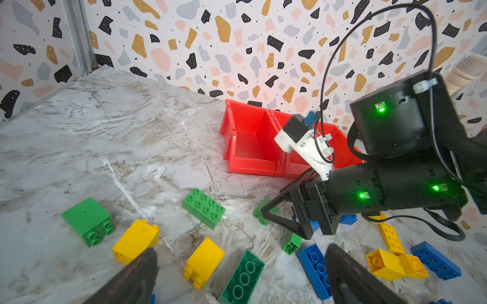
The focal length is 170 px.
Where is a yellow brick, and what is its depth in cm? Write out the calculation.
Location: (203, 261)
Edge pixels: (191, 256), (213, 271)
Span in pixels = √((213 − 191)² + (271 − 256)²) = 27 px
True span ≈ 3.2 cm
Depth = focal length × true span / span in pixels = 170 × 3.2 / 27 = 20.1 cm
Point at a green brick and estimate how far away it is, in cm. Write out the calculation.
Location: (207, 210)
Edge pixels: (187, 195), (219, 219)
Span in pixels = √((219 − 187)² + (219 − 195)²) = 40 px
True span ≈ 6.4 cm
Depth = focal length × true span / span in pixels = 170 × 6.4 / 40 = 27.2 cm
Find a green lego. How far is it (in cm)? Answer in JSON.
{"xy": [90, 220], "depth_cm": 20.1}
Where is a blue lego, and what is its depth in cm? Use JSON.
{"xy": [310, 255], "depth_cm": 26.8}
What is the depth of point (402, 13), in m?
0.492
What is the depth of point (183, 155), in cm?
35.8
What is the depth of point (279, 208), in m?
0.341
